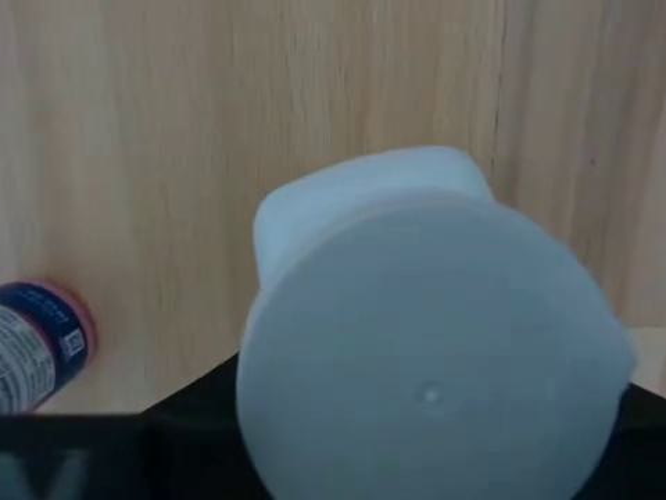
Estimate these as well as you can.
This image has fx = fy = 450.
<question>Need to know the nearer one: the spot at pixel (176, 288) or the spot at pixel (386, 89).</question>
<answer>spot at pixel (386, 89)</answer>
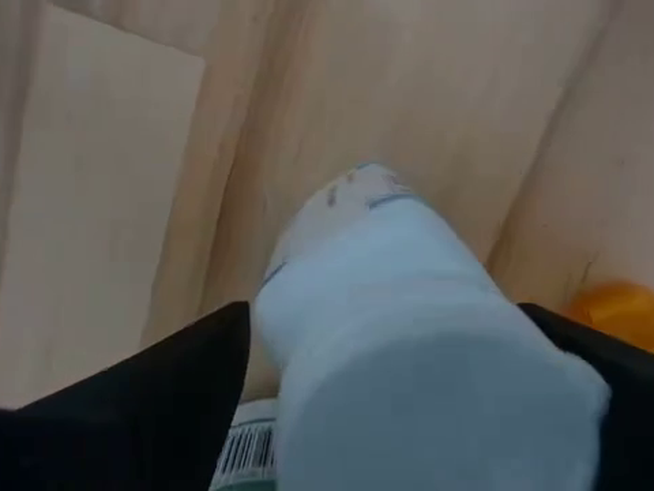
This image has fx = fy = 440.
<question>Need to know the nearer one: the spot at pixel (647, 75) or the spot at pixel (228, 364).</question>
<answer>spot at pixel (228, 364)</answer>
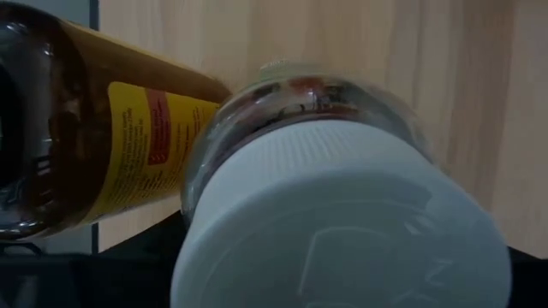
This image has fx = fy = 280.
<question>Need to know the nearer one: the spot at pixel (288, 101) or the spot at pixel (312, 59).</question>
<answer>spot at pixel (288, 101)</answer>
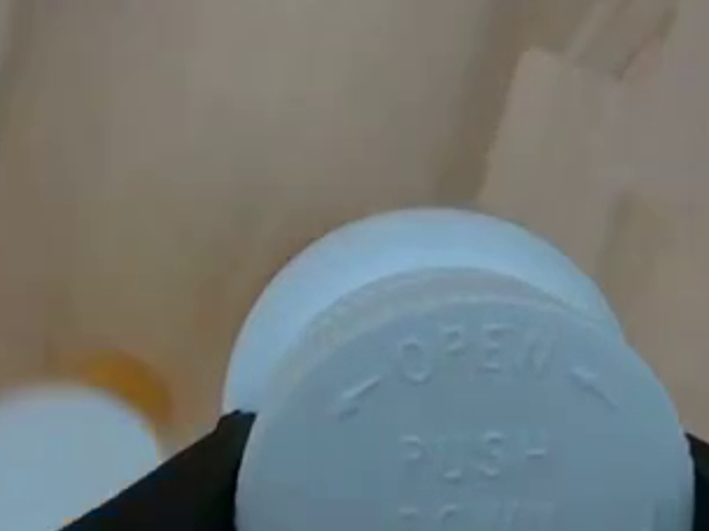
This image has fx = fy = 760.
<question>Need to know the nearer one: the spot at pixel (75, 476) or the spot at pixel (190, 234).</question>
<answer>spot at pixel (75, 476)</answer>
